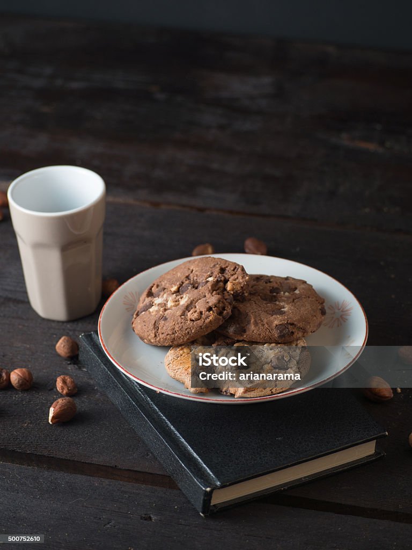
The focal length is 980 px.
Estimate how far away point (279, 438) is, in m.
0.57
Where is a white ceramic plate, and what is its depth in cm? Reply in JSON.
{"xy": [153, 357], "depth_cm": 60.4}
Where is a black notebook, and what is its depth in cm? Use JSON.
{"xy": [240, 436], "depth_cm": 56.6}
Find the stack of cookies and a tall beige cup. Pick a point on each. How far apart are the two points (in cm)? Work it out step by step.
Stack of cookies: pixel (226, 315), depth ≈ 57.3 cm
Tall beige cup: pixel (60, 238), depth ≈ 65.2 cm
Offset in the image plane ≈ 11.8 cm
Depth offset = 65.2 - 57.3 = 7.9 cm
Straight-line distance = sqrt(offset in the image plane^2 + depth offset^2) = sqrt(11.8^2 + 7.9^2) = 14.2 cm
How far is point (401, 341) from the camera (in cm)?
67.2
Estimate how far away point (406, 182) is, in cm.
88.6
